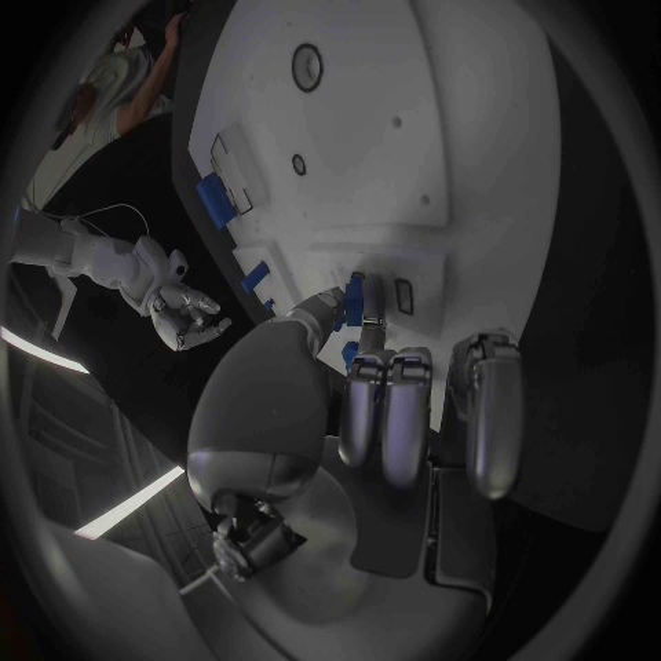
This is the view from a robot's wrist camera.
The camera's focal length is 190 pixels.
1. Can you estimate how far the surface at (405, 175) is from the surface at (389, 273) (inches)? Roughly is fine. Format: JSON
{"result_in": 2}
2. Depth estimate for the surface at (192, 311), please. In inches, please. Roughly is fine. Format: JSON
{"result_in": 11}
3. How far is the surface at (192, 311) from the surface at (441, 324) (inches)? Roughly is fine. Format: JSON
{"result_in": 15}
